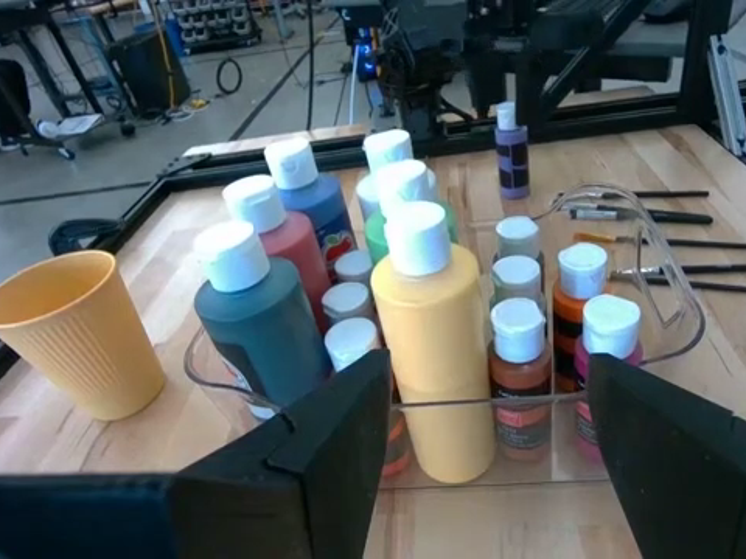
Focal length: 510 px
Operator: Suppose someone pokes the cup so it slides left in the picture; does it go toward the centre or away from the centre of the frame?
Robot: away from the centre
Operator: If the gripper shifted slightly right, as seen from its camera, would its distance to the cup become larger or smaller?
Robot: larger
Operator: Reading the photo as a north-up map, which of the cup or the small purple bottle at (x=510, y=134) would you reach first when walking in from its northern edge?
Robot: the small purple bottle
Operator: If the gripper always grabs whichever remaining object is closest to the camera, would it grab the tall yellow bottle at (x=425, y=278) earlier than the small purple bottle at (x=510, y=134)?
Robot: yes
